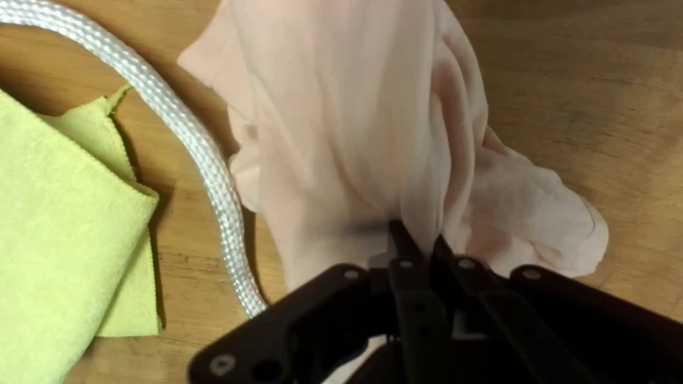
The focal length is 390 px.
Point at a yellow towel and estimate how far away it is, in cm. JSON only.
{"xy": [77, 207], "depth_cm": 20.9}
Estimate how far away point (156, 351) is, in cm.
28.0
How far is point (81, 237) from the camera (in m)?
0.216
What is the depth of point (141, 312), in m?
0.256
